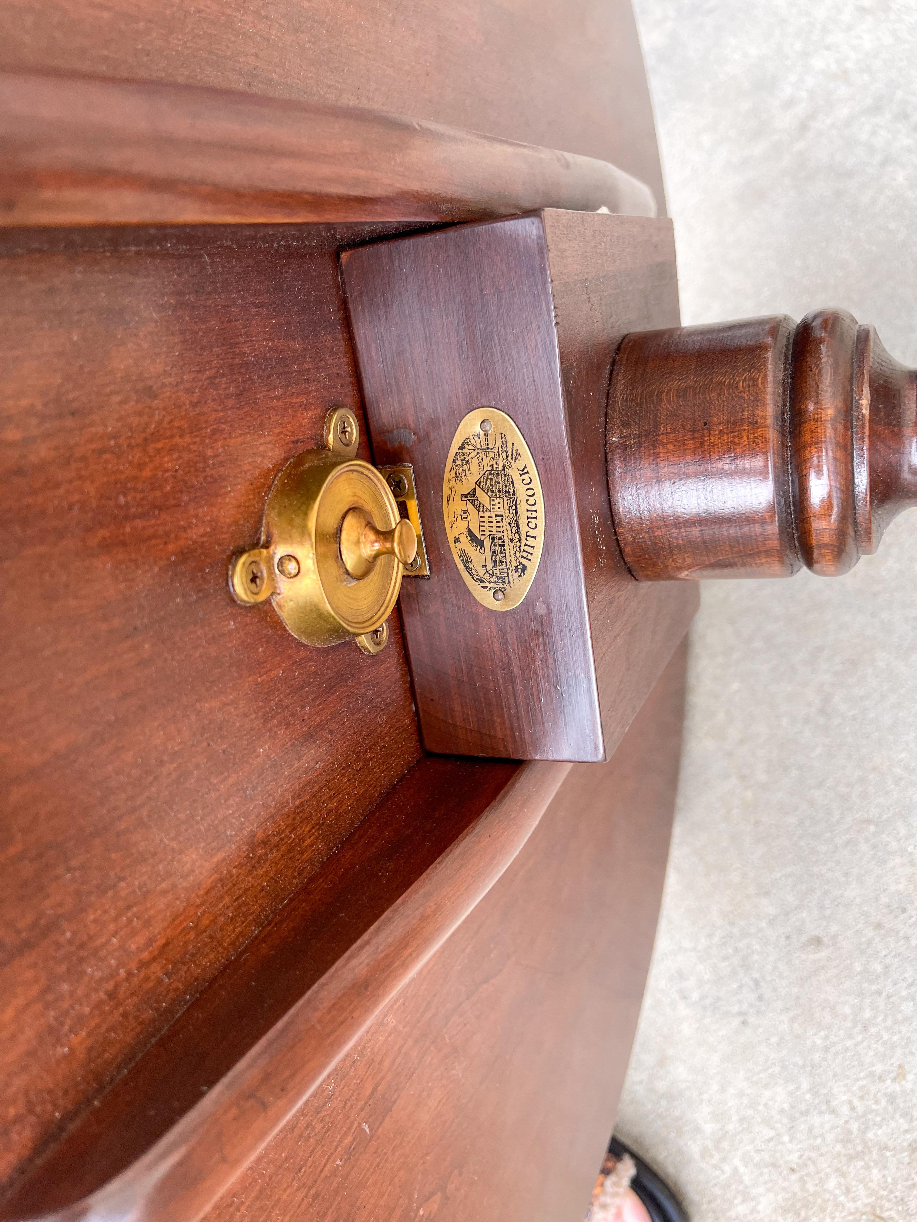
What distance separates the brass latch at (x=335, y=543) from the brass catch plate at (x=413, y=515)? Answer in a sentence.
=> The Euclidean distance from the brass latch at (x=335, y=543) to the brass catch plate at (x=413, y=515) measures 4.9 cm.
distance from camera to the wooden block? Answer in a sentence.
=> The z-distance from the camera to the wooden block is 32.0 cm.
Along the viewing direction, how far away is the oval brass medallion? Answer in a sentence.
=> Seen from the camera, the oval brass medallion lies at a depth of 33.2 cm.
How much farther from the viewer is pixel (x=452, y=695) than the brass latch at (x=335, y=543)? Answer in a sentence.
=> The front-to-back separation from the brass latch at (x=335, y=543) back to pixel (x=452, y=695) is 5.2 cm.
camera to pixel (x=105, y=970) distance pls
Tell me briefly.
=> In camera coordinates, pixel (x=105, y=970) has a depth of 25.7 cm.
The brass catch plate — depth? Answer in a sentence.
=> The estimated depth of the brass catch plate from the camera is 34.6 cm.
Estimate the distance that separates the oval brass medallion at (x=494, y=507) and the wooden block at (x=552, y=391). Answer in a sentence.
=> The real-world distance between the oval brass medallion at (x=494, y=507) and the wooden block at (x=552, y=391) is approximately 3.4 cm.
